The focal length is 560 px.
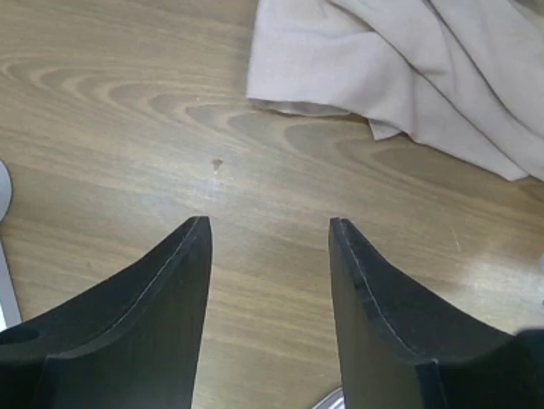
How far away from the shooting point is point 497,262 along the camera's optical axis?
1.125ft

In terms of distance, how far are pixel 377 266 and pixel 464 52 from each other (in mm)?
262

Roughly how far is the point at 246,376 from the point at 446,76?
21.6 centimetres

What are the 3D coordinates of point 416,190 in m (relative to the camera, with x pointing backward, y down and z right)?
(-0.346, -0.009, 0.090)

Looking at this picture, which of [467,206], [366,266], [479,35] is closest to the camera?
[366,266]

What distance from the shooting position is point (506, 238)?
0.343 metres

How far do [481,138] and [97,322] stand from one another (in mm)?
303

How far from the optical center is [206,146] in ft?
1.144

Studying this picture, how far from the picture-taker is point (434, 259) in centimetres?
34.4

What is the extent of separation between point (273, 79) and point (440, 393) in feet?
0.933

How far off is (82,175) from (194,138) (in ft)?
0.240

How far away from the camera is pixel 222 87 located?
35.0 cm

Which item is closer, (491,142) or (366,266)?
(366,266)

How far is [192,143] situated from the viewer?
1.145 ft

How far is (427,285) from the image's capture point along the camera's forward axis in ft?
1.126

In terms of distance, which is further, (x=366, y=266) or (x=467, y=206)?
(x=467, y=206)

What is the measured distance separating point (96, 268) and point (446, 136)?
22.9 cm

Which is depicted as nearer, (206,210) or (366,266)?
(366,266)

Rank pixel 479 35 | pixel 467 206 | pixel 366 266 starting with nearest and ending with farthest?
1. pixel 366 266
2. pixel 479 35
3. pixel 467 206

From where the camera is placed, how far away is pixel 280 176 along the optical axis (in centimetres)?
34.7

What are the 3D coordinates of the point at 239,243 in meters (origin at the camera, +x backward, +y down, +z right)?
(-0.346, 0.023, -0.020)

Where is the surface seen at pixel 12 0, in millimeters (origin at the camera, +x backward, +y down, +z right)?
(-356, -131, -168)

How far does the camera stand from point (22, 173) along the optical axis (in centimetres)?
35.0
